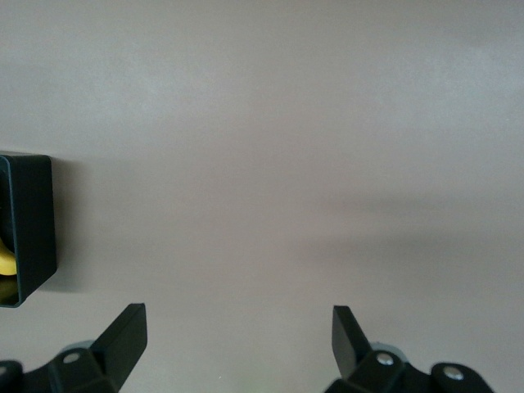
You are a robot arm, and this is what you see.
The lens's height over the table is 21.2 inches.
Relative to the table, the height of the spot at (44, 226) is 1.3 inches.
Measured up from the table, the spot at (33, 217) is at 2.3 inches.
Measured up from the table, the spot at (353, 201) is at 0.0 inches.
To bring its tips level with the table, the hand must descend 15.4 inches.
